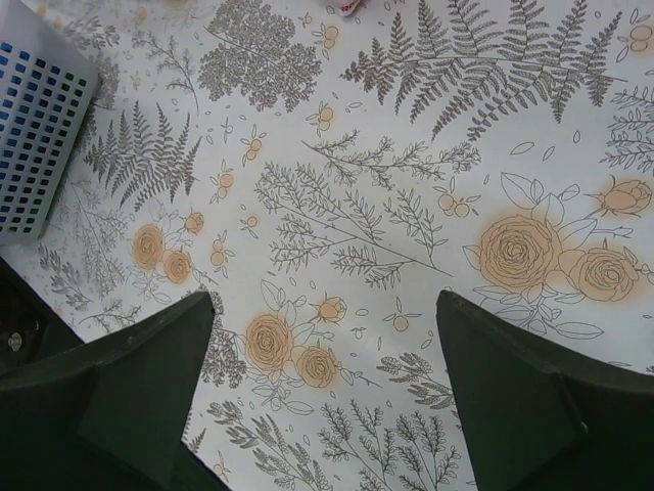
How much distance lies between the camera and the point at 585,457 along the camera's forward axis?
6.5 cm

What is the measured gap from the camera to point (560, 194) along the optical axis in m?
0.209

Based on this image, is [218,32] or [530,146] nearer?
[530,146]

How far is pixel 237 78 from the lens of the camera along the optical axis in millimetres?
319

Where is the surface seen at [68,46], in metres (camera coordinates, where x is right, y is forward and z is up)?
(-0.231, 0.355, 0.182)

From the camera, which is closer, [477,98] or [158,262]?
[477,98]

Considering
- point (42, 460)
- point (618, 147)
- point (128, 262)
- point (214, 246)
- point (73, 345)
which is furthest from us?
point (73, 345)

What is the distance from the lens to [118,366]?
3.28 inches

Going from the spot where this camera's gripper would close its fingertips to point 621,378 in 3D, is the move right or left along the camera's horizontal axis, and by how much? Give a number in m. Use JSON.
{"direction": "right", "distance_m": 0.054}

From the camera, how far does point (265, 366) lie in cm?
28.2

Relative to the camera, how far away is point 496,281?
0.723ft

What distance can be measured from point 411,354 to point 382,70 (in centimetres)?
18.2

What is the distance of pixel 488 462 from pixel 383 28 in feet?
0.851

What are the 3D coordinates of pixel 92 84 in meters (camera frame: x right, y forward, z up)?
(-0.229, 0.387, 0.161)

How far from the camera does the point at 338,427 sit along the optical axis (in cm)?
25.4

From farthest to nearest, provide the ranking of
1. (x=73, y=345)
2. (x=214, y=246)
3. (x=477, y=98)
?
(x=73, y=345)
(x=214, y=246)
(x=477, y=98)

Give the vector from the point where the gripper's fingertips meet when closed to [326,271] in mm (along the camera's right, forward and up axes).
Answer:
(1, 118, 5)

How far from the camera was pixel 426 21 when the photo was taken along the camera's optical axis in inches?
9.92

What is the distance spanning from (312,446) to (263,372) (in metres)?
0.059

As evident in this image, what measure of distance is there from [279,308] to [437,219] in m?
0.123

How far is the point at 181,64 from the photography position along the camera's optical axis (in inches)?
13.77

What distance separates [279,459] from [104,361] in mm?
224

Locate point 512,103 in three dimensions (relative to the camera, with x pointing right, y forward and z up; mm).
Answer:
(104, 225, 82)

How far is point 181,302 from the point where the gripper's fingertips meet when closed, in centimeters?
5.0

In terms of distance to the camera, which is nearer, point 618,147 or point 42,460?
point 42,460

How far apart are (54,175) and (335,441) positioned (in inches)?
14.48

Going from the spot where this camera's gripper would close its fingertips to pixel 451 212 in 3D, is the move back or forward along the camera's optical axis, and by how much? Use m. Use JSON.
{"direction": "forward", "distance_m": 0.085}
